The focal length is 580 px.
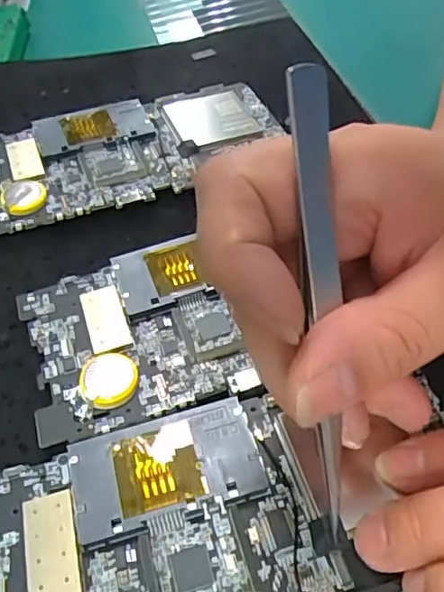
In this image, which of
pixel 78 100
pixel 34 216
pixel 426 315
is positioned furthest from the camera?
pixel 78 100

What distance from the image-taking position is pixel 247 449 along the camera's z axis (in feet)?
0.594

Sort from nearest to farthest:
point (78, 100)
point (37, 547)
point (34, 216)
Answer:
point (37, 547)
point (34, 216)
point (78, 100)

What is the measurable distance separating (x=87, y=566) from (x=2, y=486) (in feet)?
0.127

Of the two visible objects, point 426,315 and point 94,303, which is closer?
point 426,315

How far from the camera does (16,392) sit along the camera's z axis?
0.209m

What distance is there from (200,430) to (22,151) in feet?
0.545

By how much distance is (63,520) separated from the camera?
0.170 m

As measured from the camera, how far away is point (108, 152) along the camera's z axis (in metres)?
0.278

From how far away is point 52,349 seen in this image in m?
0.212

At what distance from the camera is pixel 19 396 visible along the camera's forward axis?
0.682ft

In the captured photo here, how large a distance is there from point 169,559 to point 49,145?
0.644 ft

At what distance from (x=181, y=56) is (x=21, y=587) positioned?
11.65 inches

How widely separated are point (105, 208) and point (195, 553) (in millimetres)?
151

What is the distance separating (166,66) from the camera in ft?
1.126

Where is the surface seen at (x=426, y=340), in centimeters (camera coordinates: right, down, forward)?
(4.8, 1.1, 13.9)

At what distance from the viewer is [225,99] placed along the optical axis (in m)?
0.304

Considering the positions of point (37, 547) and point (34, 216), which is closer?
point (37, 547)

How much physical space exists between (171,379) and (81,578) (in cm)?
6.7

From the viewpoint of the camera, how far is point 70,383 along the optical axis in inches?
7.98

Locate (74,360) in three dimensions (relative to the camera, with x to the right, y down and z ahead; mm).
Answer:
(-53, 23, 208)

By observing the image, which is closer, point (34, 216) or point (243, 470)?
point (243, 470)

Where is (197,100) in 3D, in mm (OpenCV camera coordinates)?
(-13, -103, 304)
